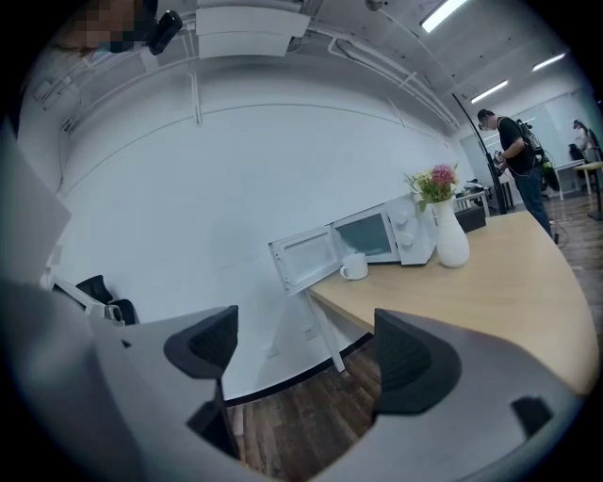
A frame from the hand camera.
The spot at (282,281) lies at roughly 60.6 centimeters from the camera.
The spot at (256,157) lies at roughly 87.3 centimeters from the camera.
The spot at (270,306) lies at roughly 81.8 centimeters from the camera.
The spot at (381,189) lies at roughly 123.8 centimeters from the camera.
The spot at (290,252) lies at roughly 63.4 centimeters from the camera.
